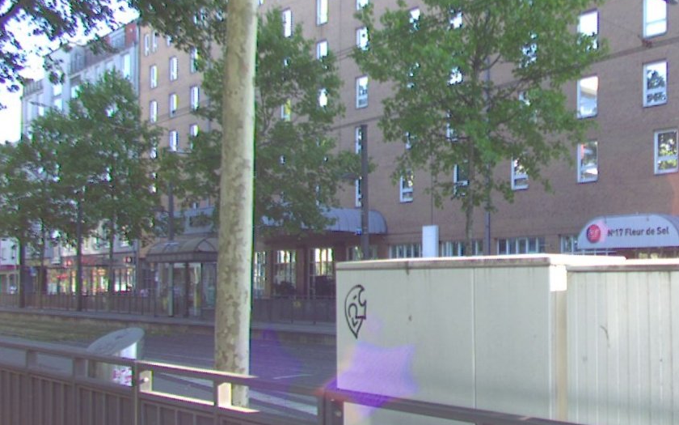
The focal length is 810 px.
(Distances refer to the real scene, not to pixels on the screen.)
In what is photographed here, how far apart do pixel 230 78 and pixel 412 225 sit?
126ft

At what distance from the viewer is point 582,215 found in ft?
111

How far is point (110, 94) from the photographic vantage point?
140 feet

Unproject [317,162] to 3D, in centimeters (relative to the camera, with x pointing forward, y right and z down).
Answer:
(3019, -74, -176)

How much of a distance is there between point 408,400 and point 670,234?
1947 centimetres

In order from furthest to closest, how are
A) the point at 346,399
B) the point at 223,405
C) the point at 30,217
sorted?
1. the point at 30,217
2. the point at 346,399
3. the point at 223,405

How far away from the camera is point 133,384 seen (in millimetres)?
5961

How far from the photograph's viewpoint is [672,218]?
1102 inches

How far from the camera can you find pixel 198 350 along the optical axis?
22.2 metres

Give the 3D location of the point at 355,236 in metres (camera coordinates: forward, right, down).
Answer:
(25.21, 0.52, 0.75)

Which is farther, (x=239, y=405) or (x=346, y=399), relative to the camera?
(x=346, y=399)

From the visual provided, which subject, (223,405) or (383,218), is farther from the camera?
(383,218)

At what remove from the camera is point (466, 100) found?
68.4 feet

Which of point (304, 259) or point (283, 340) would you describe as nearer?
point (283, 340)

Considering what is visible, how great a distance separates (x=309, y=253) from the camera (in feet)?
166

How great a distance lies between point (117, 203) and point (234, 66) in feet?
134

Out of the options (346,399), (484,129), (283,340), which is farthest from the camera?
(283,340)

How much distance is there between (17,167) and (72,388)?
1613 inches

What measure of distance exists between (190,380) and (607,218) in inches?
980

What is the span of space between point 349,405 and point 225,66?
737 centimetres

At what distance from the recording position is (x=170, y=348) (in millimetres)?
22829

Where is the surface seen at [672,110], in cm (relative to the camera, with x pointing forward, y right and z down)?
(3060, 1313, -399)

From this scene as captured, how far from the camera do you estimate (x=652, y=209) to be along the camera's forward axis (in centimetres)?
3100
